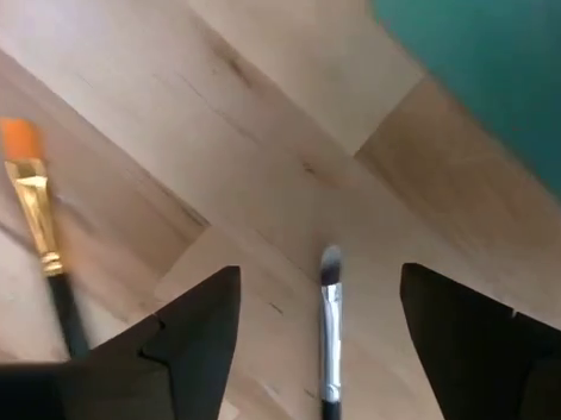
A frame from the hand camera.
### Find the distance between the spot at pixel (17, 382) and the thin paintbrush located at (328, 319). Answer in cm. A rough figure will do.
That's roughly 10 cm.

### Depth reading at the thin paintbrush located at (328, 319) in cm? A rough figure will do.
The camera is 12 cm from the thin paintbrush located at (328, 319).

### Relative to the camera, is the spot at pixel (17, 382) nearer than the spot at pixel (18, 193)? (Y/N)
Y

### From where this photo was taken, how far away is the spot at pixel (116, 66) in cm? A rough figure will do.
11 cm or so.

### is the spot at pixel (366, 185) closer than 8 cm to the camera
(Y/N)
N

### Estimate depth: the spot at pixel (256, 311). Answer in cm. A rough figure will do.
Its depth is about 12 cm.

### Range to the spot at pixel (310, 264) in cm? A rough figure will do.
Depth: 12 cm.

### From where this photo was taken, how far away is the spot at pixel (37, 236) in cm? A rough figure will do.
Depth: 12 cm.

